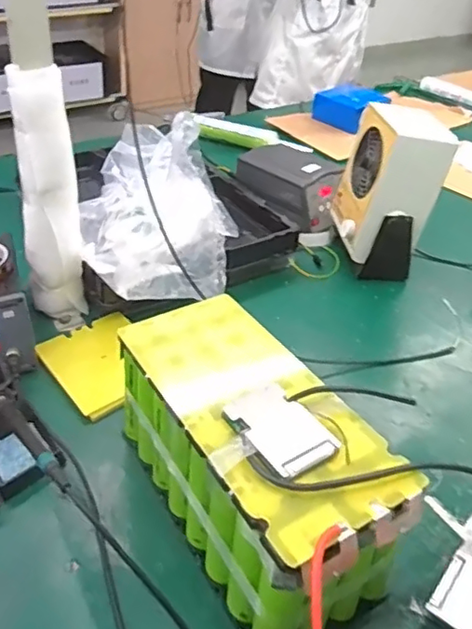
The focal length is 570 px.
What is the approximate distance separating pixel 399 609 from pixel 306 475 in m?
0.17

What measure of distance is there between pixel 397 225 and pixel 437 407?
274 mm

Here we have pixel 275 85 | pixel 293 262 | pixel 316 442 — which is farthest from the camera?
pixel 275 85

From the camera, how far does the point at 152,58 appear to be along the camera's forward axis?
236.4cm

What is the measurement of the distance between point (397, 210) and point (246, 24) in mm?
1415

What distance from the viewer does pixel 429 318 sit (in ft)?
2.89

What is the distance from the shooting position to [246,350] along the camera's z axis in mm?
596

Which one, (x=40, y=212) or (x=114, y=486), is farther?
(x=40, y=212)

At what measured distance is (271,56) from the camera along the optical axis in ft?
5.52

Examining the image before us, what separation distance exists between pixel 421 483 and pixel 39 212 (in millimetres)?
507

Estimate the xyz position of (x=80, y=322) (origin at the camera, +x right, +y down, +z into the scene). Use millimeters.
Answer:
(-226, 7, 807)

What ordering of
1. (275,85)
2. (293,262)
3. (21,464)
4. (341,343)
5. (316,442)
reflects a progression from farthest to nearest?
1. (275,85)
2. (293,262)
3. (341,343)
4. (21,464)
5. (316,442)

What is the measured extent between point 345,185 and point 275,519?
2.120 feet

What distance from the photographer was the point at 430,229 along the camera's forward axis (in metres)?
1.02

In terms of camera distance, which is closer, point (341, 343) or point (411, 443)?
point (411, 443)

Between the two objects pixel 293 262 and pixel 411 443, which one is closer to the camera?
pixel 411 443

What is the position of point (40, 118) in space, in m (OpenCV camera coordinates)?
(-0.225, -0.226, 0.602)

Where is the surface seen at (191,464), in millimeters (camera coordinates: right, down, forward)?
(-43, 126, 532)

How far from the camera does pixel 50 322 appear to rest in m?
0.80

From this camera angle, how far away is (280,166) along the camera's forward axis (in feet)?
3.42

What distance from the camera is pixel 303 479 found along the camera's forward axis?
18.68 inches

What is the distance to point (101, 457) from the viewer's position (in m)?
0.63

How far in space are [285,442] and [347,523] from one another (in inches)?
2.77
